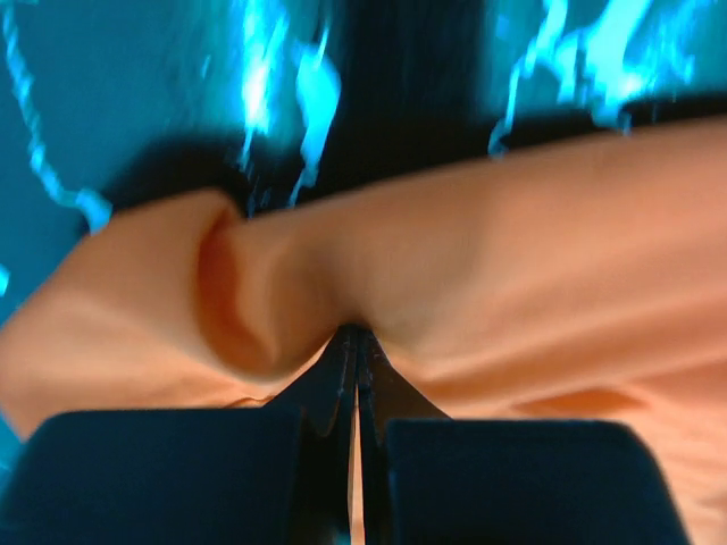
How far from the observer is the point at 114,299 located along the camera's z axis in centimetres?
11.2

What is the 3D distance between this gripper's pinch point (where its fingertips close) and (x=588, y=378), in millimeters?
79

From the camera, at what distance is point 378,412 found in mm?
81

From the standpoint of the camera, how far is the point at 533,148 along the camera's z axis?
3.93 inches

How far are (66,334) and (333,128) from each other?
3.59 inches

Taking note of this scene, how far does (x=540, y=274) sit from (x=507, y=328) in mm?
22

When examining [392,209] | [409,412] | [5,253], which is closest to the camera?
[409,412]

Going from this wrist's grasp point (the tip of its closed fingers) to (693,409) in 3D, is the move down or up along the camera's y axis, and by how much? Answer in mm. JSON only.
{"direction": "down", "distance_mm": 30}

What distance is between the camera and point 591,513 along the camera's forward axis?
0.102 ft

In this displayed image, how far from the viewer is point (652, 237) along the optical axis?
4.23 inches

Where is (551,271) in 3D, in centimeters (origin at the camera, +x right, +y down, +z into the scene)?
(4.8, -0.1, 11.4)

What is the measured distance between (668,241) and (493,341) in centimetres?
5.2

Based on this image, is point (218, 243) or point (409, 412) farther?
point (218, 243)

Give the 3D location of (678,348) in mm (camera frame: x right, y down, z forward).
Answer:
(99, 22, 138)

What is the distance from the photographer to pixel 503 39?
3.28 inches

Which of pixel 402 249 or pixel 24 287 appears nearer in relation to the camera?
pixel 402 249

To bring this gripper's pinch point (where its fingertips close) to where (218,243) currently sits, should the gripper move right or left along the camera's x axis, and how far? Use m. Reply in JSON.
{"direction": "left", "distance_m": 0.035}

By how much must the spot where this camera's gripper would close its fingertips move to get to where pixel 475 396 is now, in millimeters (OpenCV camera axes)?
(41, 23, 6)

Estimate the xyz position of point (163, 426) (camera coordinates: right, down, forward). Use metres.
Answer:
(-0.016, 0.012, 0.034)

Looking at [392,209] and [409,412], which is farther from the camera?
[392,209]

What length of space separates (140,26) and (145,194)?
43mm

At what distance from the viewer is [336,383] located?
9.6 centimetres

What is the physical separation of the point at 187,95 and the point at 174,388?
0.09 meters

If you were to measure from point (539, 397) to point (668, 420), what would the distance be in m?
0.06

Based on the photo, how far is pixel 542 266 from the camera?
0.11 metres

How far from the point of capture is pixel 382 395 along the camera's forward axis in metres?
0.09

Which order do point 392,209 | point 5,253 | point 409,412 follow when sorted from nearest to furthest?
point 409,412 < point 392,209 < point 5,253
